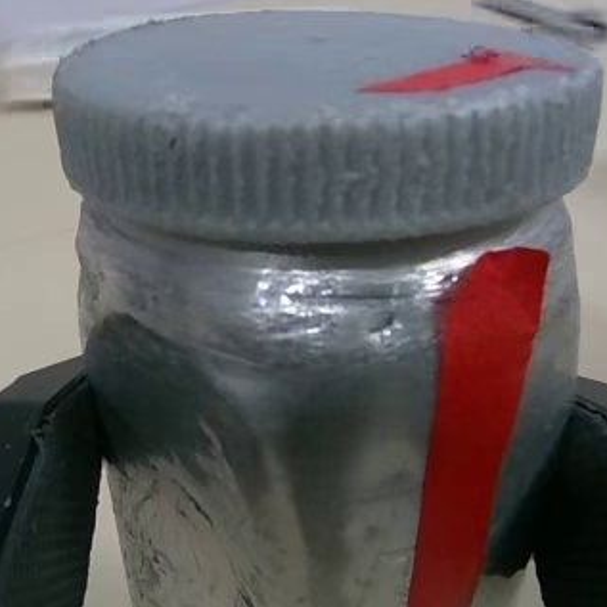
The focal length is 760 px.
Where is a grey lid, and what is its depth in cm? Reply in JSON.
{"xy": [221, 127], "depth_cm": 5.7}
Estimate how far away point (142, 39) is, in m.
0.082
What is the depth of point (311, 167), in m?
0.057
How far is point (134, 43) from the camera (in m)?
0.080
